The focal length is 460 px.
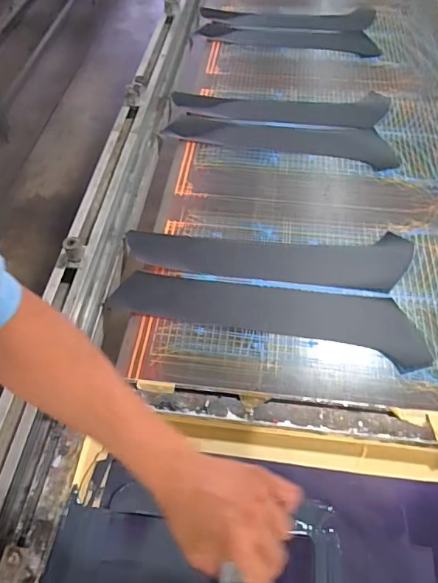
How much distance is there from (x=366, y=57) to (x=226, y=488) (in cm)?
103.6

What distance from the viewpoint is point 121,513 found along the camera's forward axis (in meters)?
0.499

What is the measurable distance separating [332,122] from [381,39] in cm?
38.3

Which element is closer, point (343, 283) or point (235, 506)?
point (235, 506)

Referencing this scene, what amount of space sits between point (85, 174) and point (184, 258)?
5.050 feet

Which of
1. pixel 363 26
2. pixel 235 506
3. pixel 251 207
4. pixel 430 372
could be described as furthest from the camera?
pixel 363 26

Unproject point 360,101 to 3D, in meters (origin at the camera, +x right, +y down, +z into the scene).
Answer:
(0.293, -0.394, 0.946)

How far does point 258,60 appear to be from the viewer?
1.065 metres

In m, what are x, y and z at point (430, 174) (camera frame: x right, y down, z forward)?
(0.380, -0.211, 0.818)

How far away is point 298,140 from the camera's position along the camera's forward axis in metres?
0.887

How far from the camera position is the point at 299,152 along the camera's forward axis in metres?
0.867

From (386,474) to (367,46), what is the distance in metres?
1.010

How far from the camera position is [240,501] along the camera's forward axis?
370mm

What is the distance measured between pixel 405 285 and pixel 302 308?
0.159 meters

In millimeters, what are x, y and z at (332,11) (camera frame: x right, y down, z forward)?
(314, -773, 1256)

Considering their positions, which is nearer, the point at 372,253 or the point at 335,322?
the point at 335,322

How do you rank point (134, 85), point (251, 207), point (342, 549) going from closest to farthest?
point (342, 549) → point (251, 207) → point (134, 85)

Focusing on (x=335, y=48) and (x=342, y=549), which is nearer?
(x=342, y=549)

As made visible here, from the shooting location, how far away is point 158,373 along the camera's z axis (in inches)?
23.52

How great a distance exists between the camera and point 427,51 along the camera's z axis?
108.8 cm

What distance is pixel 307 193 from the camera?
800 mm

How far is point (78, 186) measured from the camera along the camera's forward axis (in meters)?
2.046

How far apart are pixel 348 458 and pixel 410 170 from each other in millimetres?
546
